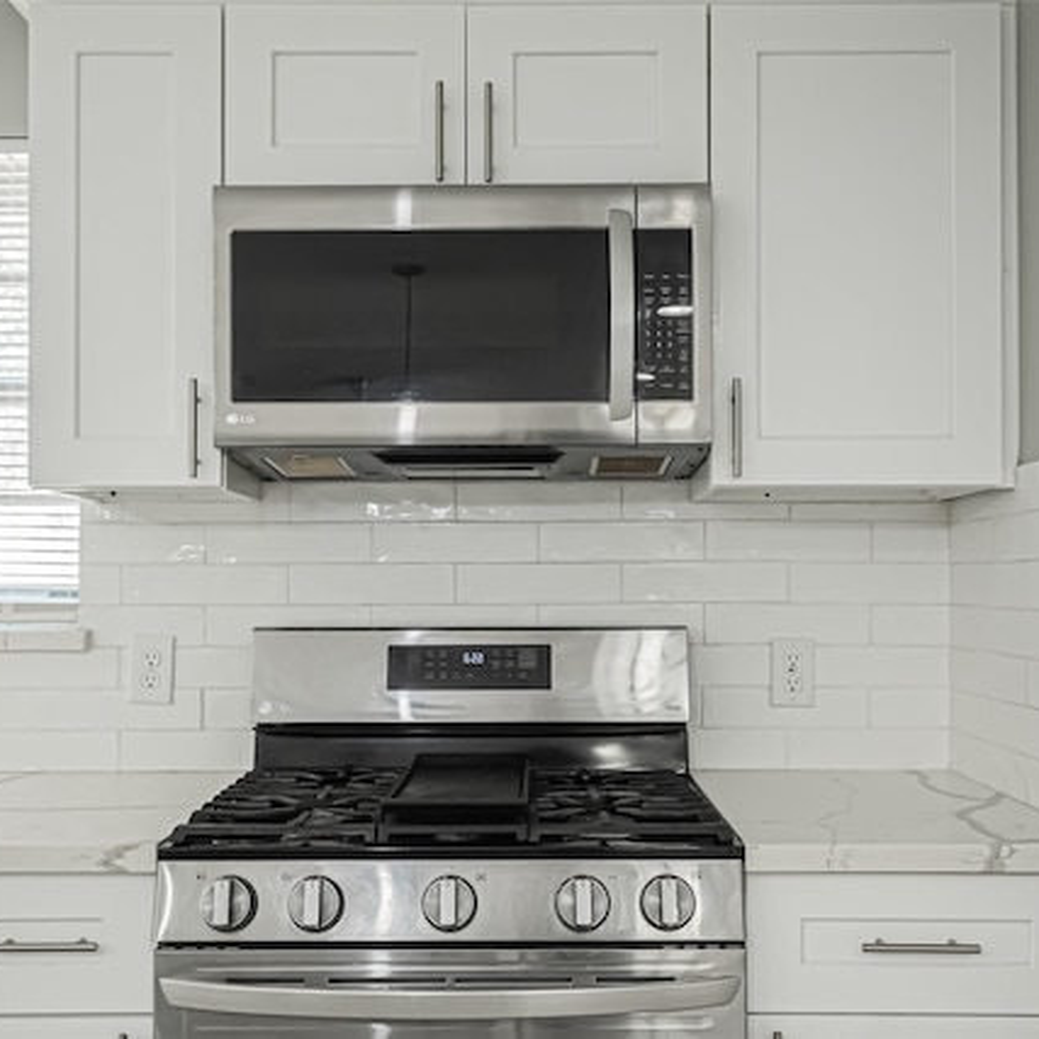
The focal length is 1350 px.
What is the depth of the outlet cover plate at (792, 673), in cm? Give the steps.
Edge pixels: (792, 638), (792, 708)
Physical size ≈ 13.0 cm
Size in pixels = 708 - 638 = 70 px
Depth = focal length · physical size / size in pixels = 1350 · 13.0 / 70 = 250.7 cm
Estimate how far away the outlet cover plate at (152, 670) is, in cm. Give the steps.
Edge pixels: (152, 634), (151, 705)
Physical size ≈ 13.3 cm
Size in pixels = √((152 - 151)² + (705 - 634)²) = 71 px
Depth = focal length · physical size / size in pixels = 1350 · 13.3 / 71 = 252.9 cm
